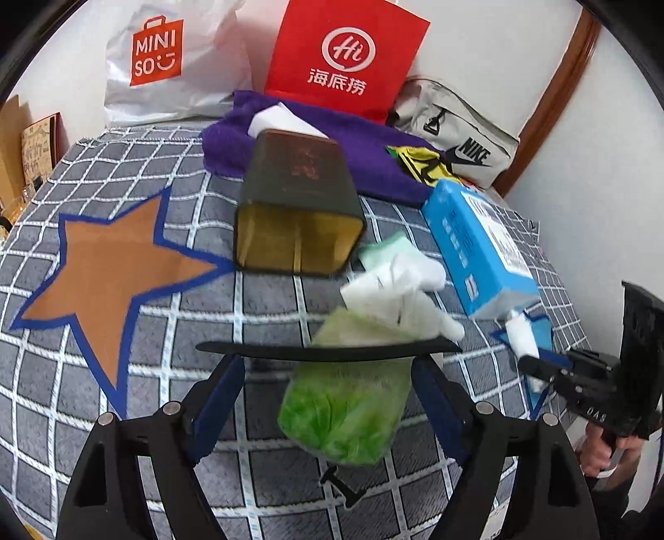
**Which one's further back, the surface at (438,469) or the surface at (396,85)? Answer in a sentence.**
The surface at (396,85) lies farther out.

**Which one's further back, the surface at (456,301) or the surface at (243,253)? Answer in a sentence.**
The surface at (456,301) lies farther out.

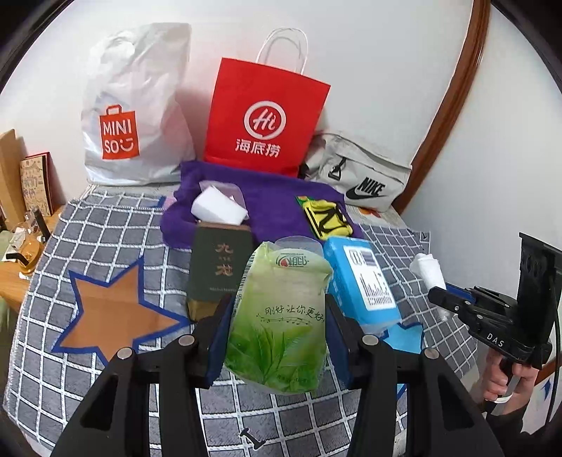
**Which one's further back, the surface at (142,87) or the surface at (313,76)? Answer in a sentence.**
The surface at (313,76) lies farther out.

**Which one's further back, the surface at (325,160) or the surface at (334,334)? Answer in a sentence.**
The surface at (325,160) lies farther out.

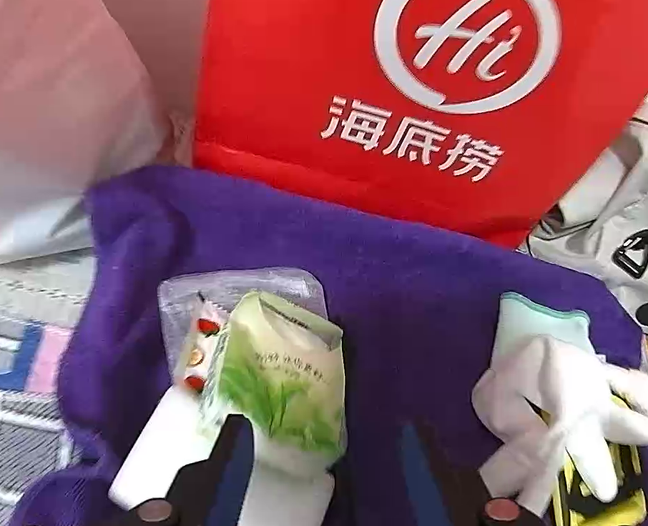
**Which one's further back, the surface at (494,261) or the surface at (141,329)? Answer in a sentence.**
The surface at (494,261) lies farther out.

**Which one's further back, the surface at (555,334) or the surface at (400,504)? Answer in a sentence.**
The surface at (555,334) lies farther out.

